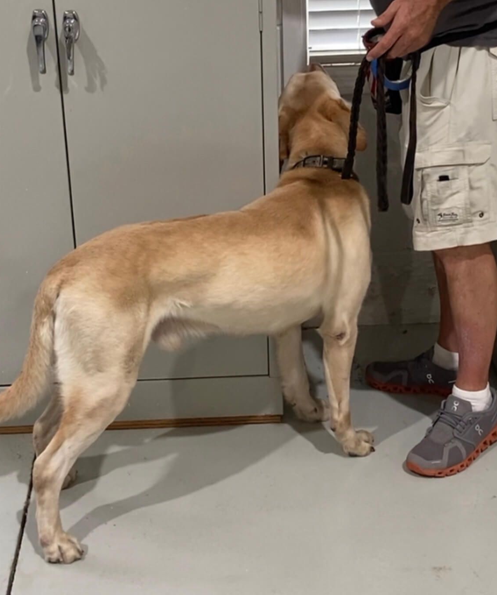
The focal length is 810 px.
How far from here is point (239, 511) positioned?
2.03 meters

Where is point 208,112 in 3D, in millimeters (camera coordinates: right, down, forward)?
(-106, -490, 2152)

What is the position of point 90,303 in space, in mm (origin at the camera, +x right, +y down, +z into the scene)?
(-341, 13, 1755)

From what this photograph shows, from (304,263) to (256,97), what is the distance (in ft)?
1.62

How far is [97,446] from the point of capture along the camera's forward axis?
234 cm

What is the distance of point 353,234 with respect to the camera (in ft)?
6.81

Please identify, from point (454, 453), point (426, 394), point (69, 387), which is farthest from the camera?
point (426, 394)

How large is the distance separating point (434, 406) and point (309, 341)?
0.60 metres

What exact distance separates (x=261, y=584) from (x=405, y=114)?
1200 mm

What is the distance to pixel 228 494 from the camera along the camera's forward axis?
6.88ft

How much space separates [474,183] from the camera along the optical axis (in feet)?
6.50

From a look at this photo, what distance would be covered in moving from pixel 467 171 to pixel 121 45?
3.06 feet

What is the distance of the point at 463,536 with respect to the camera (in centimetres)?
191

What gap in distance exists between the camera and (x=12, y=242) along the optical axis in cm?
224

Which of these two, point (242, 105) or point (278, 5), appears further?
point (278, 5)

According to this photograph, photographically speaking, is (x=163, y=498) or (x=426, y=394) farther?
(x=426, y=394)

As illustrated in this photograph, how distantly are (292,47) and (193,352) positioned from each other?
1143 mm

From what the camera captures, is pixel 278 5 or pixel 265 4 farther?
pixel 278 5

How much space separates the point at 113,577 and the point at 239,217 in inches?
34.2

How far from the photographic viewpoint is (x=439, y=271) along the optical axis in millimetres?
2519

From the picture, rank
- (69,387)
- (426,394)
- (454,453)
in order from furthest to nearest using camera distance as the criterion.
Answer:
(426,394)
(454,453)
(69,387)

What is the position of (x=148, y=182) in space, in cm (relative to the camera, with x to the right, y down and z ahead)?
(-27, -31, 220)

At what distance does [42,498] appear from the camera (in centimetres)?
181
